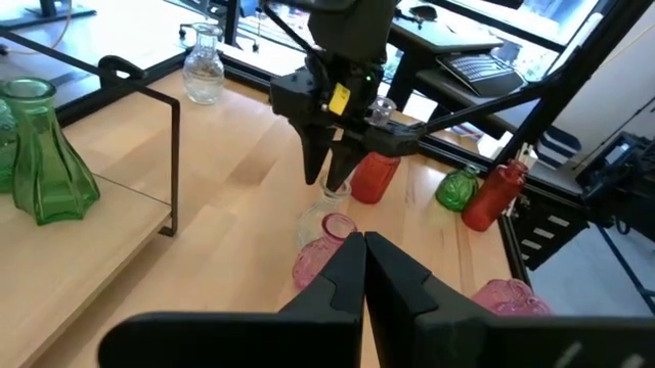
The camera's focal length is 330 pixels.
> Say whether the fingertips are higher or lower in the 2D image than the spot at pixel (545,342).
higher
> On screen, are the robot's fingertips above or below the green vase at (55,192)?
below
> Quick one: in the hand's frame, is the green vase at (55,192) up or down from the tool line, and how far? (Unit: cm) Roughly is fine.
5 cm down
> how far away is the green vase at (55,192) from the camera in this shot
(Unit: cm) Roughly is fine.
~30 cm
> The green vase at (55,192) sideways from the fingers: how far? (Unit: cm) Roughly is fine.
27 cm to the left
